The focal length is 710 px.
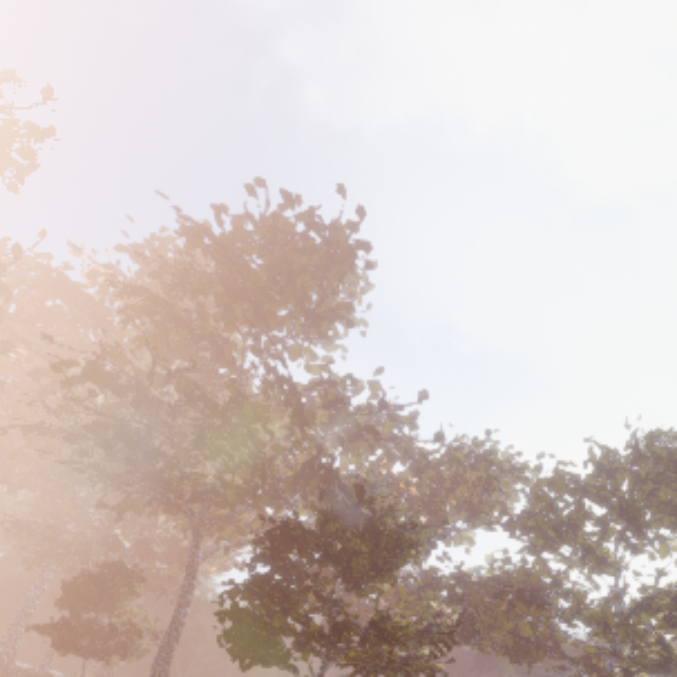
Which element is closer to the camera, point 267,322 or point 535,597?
point 535,597

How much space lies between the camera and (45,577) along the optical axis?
53063 mm

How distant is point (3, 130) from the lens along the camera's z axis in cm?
4940

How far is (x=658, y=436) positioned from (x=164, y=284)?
26416mm

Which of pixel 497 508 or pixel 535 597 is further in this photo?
pixel 497 508

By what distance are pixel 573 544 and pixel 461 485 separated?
33.5ft

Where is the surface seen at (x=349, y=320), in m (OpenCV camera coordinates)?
(0.74, -0.65, 38.53)

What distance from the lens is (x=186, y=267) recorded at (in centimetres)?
3834

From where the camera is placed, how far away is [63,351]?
58709 millimetres

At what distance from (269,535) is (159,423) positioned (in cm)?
1639

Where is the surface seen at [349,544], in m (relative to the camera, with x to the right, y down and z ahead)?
(0.37, 6.00, 19.92)

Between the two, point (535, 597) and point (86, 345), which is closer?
point (535, 597)

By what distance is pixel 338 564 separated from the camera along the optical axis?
19756mm

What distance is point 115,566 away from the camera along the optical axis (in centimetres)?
3880

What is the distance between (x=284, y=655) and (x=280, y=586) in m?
2.80

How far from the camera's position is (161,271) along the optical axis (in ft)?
125

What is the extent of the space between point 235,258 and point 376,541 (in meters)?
19.8

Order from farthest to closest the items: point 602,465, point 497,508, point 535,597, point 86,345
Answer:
point 86,345
point 497,508
point 602,465
point 535,597

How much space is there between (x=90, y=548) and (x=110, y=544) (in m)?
2.75

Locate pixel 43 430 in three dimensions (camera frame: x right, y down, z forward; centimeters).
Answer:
(-1404, 471, 3537)

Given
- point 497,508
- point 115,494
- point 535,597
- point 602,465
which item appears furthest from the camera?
point 115,494

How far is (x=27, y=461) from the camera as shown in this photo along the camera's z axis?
160ft

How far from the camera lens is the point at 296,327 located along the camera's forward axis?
38654 millimetres
